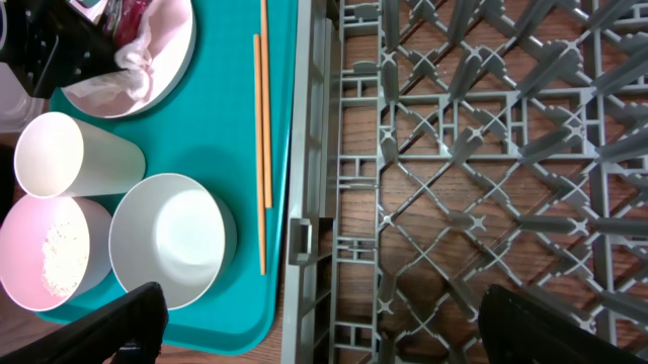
1. Would moving the gripper left take it toward the bowl at [174, 226]?
yes
2. Which 3D move takes the grey dish rack at [613, 20] to the bowl at [174, 226], stated as camera left/right, up/down and forward/back distances? I need it in m.
0.366 left, 0.166 down, 0.091 forward
3. To get to the cup in this view, which way must the teal tray at [192, 134] slide, left or right?
left
4. In the displayed image, does the cup lie down or up relative to the grey dish rack at [613, 20]?
down
5. Toward the grey dish rack at [613, 20], does the teal tray at [192, 134] need to move up or down in the image?
up
